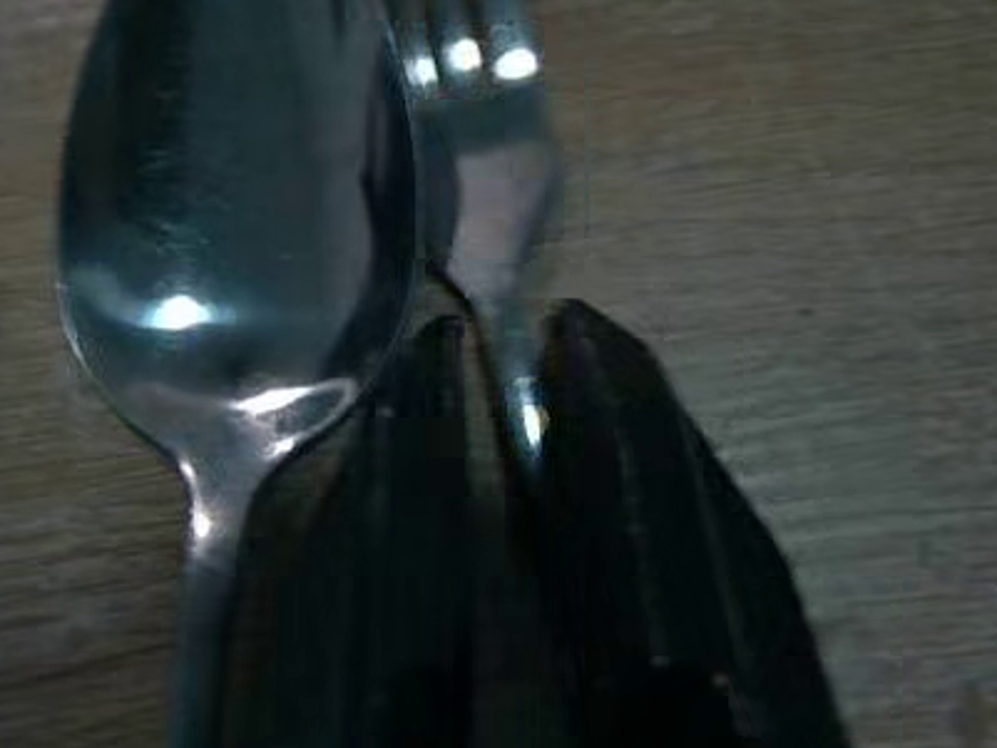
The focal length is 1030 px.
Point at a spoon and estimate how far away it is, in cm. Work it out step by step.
Location: (239, 200)
Edges: (70, 340), (396, 340)
Apparent size = 396 - 70 = 326 px
Physical size ≈ 3.1 cm
Distance from the camera = focal length * physical size / apparent size = 1030 * 3.1 / 326 = 9.8 cm
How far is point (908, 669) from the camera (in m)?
0.09
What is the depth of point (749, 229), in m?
0.11
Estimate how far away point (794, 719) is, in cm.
6.1
